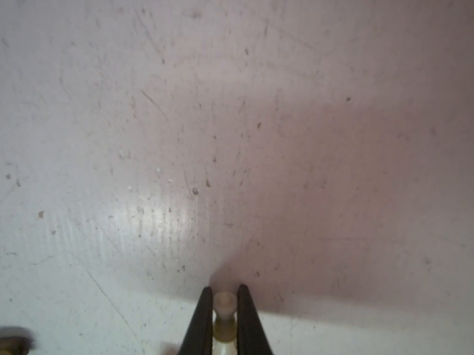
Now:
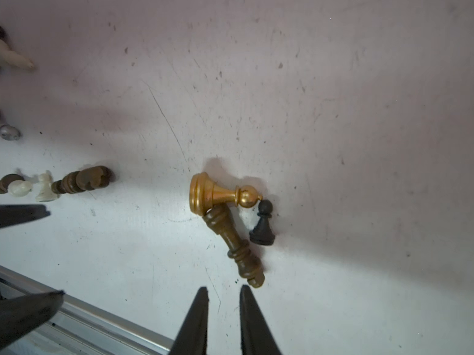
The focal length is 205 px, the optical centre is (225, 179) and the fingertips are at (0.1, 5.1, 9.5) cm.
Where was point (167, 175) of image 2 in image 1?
[113, 353]
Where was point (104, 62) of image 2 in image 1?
[4, 219]
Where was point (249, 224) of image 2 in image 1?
out of view
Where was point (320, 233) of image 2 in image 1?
out of view
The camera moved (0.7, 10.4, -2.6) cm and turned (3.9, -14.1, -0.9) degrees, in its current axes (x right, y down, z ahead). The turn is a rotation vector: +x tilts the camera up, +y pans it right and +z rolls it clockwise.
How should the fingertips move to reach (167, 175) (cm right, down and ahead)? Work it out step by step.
Same point in image 1: (113, 353)
Lens distortion: small
Without the rotation = (113, 353) rotated by (-3.9, 14.1, 0.9) degrees = (165, 358)
Shift in y = 358 - 175 = 183 px
Pixels from centre = 358 - 179 = 179 px
Depth = (focal length × move down - pixels from centre × move ahead) / shift = (205 × 10.4 - 179 × (-2.6)) / 183 = (2132 - (-465.4)) / 183 = 2597.4 / 183 = 14.2 cm
Right of the camera = (x - centre x) × depth / focal length = (167 - 225) × 14.2 / 205 = -4.0 cm
Down from the camera = (y - centre y) × depth / focal length = (175 - 179) × 14.2 / 205 = -0.3 cm
From the fingertips = (right, down, depth) - fingertips = (-4.0, -0.3, 14.2) - (0.1, 5.1, 9.5) = (-4.1, -5.4, 4.7) cm
Between the fingers? no
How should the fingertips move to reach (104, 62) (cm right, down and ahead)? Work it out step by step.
Same point in image 1: (4, 219)
Lens distortion: small
Without the rotation = (4, 219) rotated by (-3.9, 14.1, 0.9) degrees = (89, 222)
Shift in y = 222 - 62 = 160 px
Pixels from centre = 222 - 179 = 43 px
Depth = (focal length × move down - pixels from centre × move ahead) / shift = (205 × 10.4 - 43 × (-2.6)) / 160 = (2132 - (-111.8)) / 160 = 2243.8 / 160 = 14.0 cm
Right of the camera ≈ -8.2 cm
Down from the camera ≈ -7.5 cm
From the fingertips = (right, down, depth) - fingertips = (-8.2, -7.5, 14.0) - (0.1, 5.1, 9.5) = (-8.3, -12.6, 4.5) cm
Between the fingers? no
